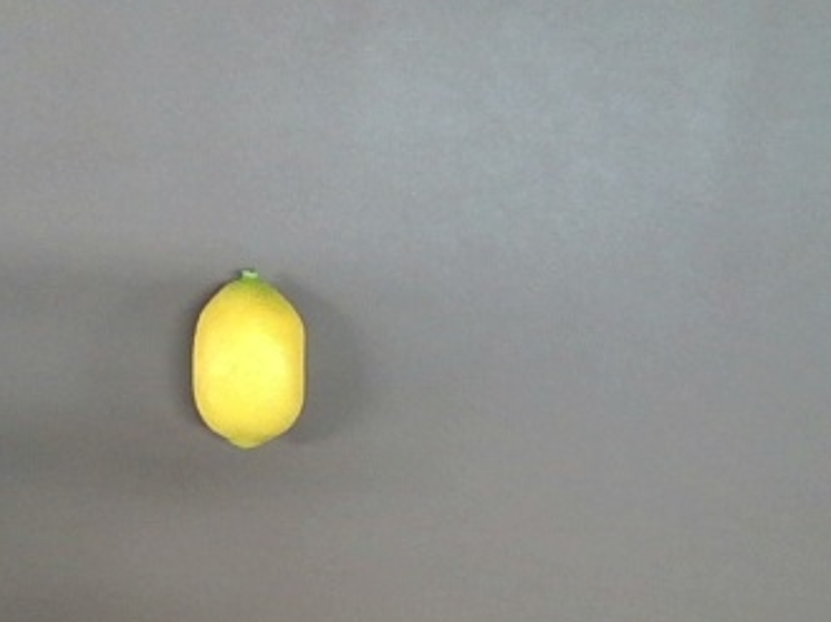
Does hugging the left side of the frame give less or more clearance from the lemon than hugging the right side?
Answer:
less
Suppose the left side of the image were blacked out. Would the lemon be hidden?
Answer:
yes
